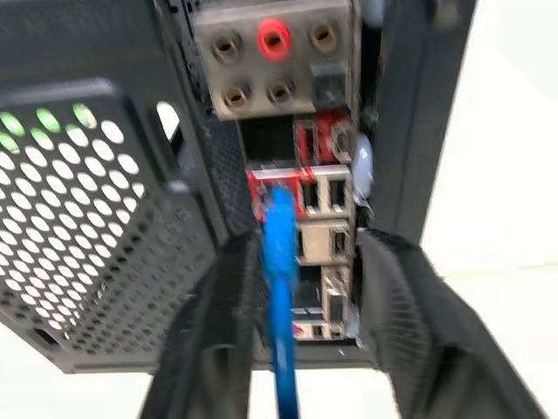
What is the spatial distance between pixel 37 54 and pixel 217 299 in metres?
0.07

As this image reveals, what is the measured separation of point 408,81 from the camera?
0.09m

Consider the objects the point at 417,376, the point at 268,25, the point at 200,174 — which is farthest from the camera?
the point at 200,174

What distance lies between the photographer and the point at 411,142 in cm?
10.3

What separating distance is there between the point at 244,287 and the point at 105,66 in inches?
2.57

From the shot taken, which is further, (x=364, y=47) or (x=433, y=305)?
(x=364, y=47)

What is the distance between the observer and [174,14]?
80mm

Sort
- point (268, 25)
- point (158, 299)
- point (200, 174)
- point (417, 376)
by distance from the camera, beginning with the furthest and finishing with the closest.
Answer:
point (158, 299) > point (200, 174) > point (268, 25) > point (417, 376)

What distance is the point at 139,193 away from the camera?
0.369 feet

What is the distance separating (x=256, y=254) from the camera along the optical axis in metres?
0.08

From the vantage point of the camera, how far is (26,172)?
0.351 ft

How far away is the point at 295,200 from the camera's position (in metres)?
0.12

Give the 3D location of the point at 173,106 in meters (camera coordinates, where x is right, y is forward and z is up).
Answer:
(-0.028, 0.094, 0.028)

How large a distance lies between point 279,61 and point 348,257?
8.1cm

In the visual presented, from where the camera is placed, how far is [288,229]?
3.81 inches

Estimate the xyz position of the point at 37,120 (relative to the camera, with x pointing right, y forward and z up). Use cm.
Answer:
(-6.6, 9.5, 2.5)

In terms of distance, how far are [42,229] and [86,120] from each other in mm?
53

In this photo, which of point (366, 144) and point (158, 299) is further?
point (158, 299)

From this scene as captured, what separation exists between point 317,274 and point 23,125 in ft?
0.38

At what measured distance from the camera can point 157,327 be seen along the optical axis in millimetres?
169

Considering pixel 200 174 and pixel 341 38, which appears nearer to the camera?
pixel 341 38

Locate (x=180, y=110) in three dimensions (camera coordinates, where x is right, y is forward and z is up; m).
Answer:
(-0.026, 0.095, 0.027)

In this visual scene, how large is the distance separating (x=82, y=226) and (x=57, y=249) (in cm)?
1.9
